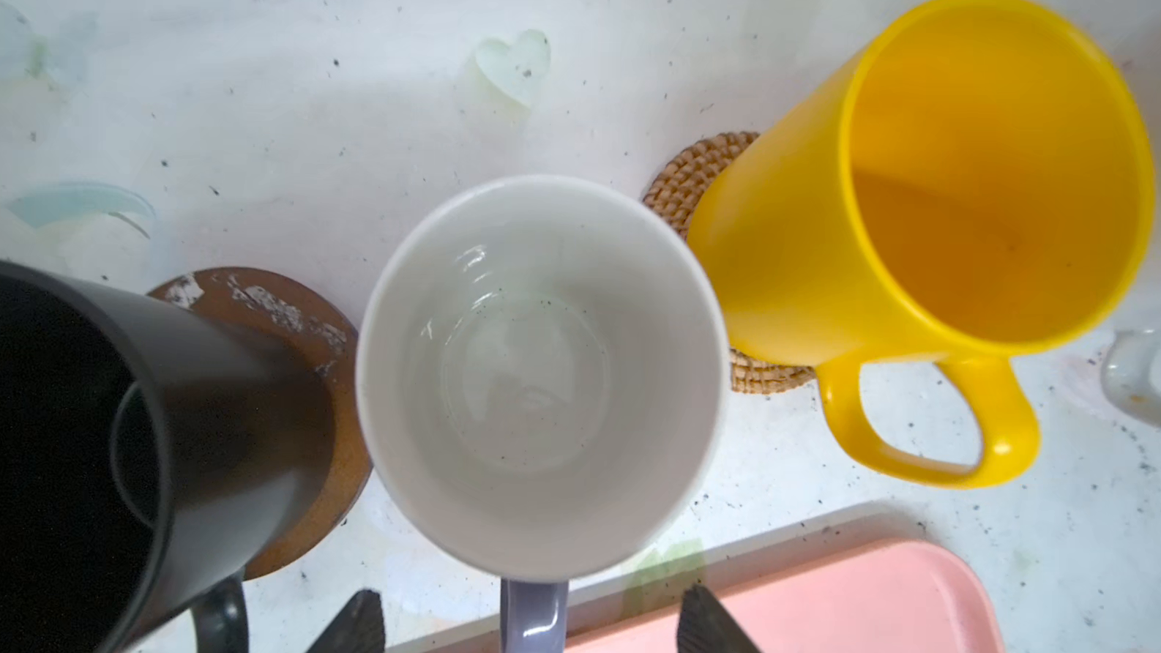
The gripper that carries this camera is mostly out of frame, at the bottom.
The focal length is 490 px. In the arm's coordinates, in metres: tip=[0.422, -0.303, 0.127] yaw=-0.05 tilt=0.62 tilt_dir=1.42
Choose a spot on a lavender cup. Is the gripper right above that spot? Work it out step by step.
Lavender cup: at (541, 372)
Where the gripper would land: (524, 597)
Gap right in the image ≈ 0.011 m
Gap up in the image ≈ 0.054 m
Image right, in the arm's axes = (cos(yaw), sin(yaw)) = (cos(-0.05), sin(-0.05)) = (0.999, -0.050)
Image up, in the arm's axes = (-sin(yaw), cos(yaw)) = (0.050, 0.999)
Move = gap right · image right + gap up · image up = 0.011 · (0.999, -0.050) + 0.054 · (0.050, 0.999) = (0.014, 0.053) m
Goal = tip + move = (0.422, -0.303) + (0.014, 0.053) = (0.436, -0.250) m
Length of the move = √(0.014² + 0.053²) = 0.055 m
Lined up (within 0.02 m)? 0.055 ≥ 0.02, so no
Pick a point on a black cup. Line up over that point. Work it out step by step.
Black cup: at (1, 485)
Where the gripper would land: (524, 597)
Gap right in the image ≈ -0.138 m
Gap up in the image ≈ 0.020 m
Image right, in the arm's axes = (cos(yaw), sin(yaw)) = (cos(-0.05), sin(-0.05)) = (0.999, -0.050)
Image up, in the arm's axes = (-sin(yaw), cos(yaw)) = (0.050, 0.999)
Move = gap right · image right + gap up · image up = -0.138 · (0.999, -0.050) + 0.020 · (0.050, 0.999) = (-0.137, 0.027) m
Goal = tip + move = (0.422, -0.303) + (-0.137, 0.027) = (0.285, -0.276) m
Length of the move = √((-0.137)² + 0.027²) = 0.140 m
Lined up already (within 0.02 m)? 0.140 ≥ 0.02, so no
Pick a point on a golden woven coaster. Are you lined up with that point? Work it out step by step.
Golden woven coaster: at (692, 174)
Where the gripper would land: (524, 597)
Gap right in the image ≈ 0.079 m
Gap up in the image ≈ 0.134 m
Image right, in the arm's axes = (cos(yaw), sin(yaw)) = (cos(-0.05), sin(-0.05)) = (0.999, -0.050)
Image up, in the arm's axes = (-sin(yaw), cos(yaw)) = (0.050, 0.999)
Move = gap right · image right + gap up · image up = 0.079 · (0.999, -0.050) + 0.134 · (0.050, 0.999) = (0.086, 0.130) m
Goal = tip + move = (0.422, -0.303) + (0.086, 0.130) = (0.508, -0.173) m
Length of the move = √(0.086² + 0.130²) = 0.156 m
Lined up (within 0.02 m)? 0.156 ≥ 0.02, so no
